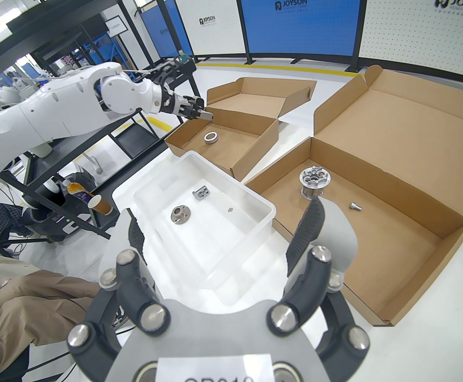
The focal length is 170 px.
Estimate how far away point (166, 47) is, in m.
3.316
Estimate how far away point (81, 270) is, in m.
1.238
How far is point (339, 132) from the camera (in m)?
0.385
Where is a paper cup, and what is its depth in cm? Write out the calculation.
Location: (97, 203)
Endpoints: (91, 198), (108, 214)
Span in pixels = sqrt((108 - 91)^2 + (214 - 198)^2) = 23 px
Actual span: about 11.3 cm
Depth = focal length * actual span / span in pixels = 170 * 11.3 / 23 = 83.5 cm
